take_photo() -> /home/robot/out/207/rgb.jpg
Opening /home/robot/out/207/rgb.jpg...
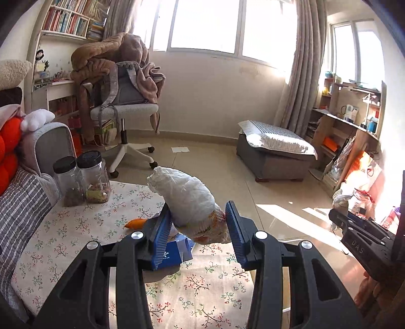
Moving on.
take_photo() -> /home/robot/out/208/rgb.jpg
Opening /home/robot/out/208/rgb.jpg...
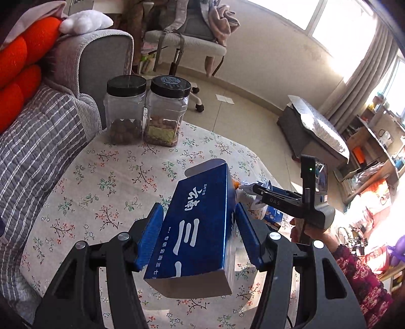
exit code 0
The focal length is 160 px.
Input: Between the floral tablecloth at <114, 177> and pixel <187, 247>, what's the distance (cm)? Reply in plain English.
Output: The distance from the floral tablecloth at <114, 177> to pixel <187, 247> is 28.3 centimetres.
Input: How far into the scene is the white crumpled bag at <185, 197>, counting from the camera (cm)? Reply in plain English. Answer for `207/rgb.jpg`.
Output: The scene depth at the white crumpled bag at <185, 197> is 10.3 centimetres.
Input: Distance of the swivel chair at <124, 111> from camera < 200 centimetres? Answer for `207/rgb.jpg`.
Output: yep
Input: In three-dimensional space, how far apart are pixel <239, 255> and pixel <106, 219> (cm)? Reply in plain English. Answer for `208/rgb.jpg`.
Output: The real-world distance between pixel <239, 255> and pixel <106, 219> is approximately 26.9 centimetres.
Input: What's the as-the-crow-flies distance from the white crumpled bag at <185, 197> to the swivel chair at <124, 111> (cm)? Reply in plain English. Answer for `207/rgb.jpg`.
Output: The direct distance between the white crumpled bag at <185, 197> and the swivel chair at <124, 111> works out to 94.6 centimetres.
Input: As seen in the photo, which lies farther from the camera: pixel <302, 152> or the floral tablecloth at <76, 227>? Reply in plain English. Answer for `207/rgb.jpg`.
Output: As for pixel <302, 152> and the floral tablecloth at <76, 227>, the farther away is pixel <302, 152>.
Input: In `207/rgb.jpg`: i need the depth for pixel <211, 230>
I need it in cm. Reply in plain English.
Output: In camera coordinates, pixel <211, 230> has a depth of 10.8 centimetres.
